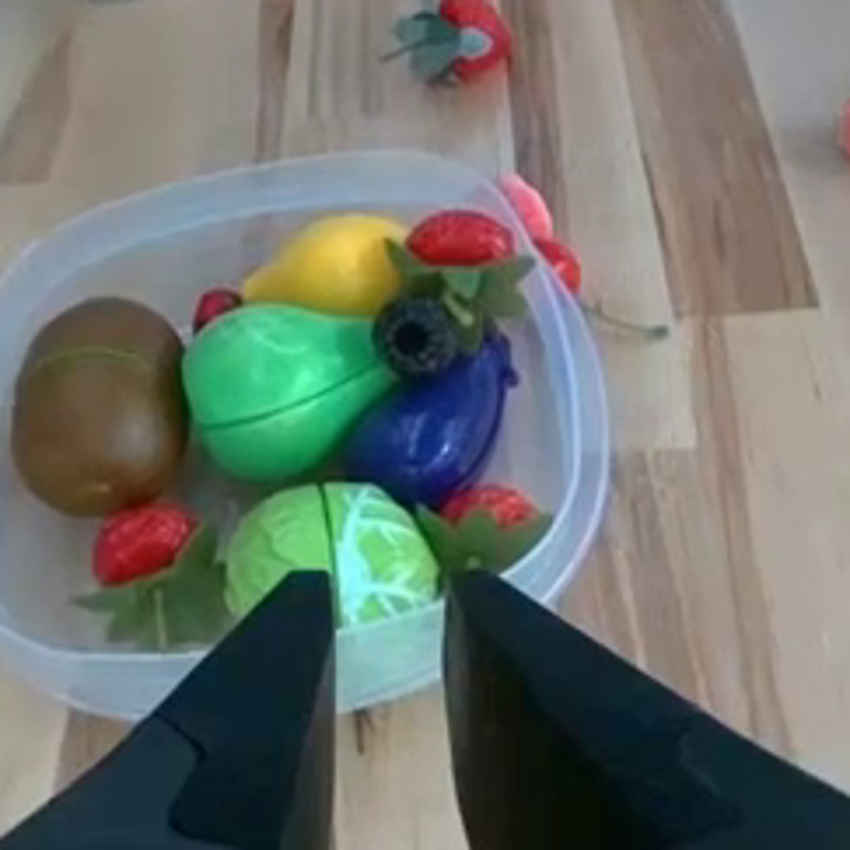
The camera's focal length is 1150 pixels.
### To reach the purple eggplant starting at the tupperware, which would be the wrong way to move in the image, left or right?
left

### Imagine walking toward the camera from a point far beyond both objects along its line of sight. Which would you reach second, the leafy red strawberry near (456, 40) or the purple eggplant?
the purple eggplant

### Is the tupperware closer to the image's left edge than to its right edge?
yes

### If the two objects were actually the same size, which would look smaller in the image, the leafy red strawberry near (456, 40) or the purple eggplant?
the leafy red strawberry

